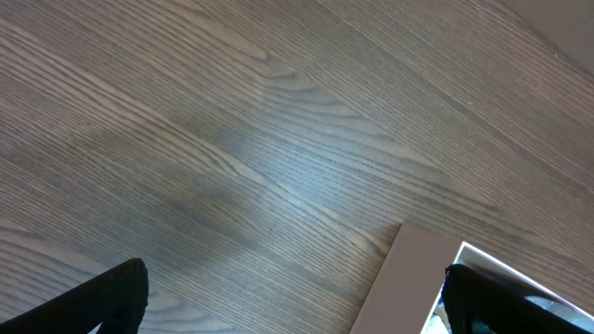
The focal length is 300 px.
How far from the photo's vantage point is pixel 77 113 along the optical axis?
0.986ft

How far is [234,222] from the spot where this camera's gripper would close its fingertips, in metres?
0.248

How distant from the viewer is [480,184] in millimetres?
403

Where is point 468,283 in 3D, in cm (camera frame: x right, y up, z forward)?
(4.7, -3.2, 8.3)

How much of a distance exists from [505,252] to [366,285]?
208 millimetres

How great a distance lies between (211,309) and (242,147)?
17.8cm

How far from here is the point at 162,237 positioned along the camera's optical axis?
0.315 metres

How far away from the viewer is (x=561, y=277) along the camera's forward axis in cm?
42.8

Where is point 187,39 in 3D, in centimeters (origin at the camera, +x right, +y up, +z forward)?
(-12.0, 14.0, 32.6)

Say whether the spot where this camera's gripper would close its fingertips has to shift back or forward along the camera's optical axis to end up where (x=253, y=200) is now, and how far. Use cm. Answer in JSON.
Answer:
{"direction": "forward", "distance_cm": 24.2}

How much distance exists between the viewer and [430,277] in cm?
28.7

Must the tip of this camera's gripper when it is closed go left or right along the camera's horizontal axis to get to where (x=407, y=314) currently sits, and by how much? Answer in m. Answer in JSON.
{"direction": "right", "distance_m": 0.107}

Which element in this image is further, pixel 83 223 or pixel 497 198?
pixel 497 198

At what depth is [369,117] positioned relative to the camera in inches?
14.58

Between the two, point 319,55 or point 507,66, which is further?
point 507,66

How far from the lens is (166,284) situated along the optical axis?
0.315 metres

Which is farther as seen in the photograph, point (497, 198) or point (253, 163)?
point (497, 198)

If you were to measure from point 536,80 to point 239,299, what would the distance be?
1.634 ft

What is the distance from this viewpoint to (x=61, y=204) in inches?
11.62

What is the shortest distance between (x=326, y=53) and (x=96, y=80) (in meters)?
0.250

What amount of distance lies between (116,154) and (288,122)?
0.184 m

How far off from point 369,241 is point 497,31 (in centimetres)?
34.3

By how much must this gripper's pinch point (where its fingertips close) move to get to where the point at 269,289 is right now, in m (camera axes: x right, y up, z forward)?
(-0.031, -0.104, 0.243)

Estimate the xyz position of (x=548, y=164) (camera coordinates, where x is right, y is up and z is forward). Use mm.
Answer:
(360, 5, 429)

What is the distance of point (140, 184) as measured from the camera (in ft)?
1.023
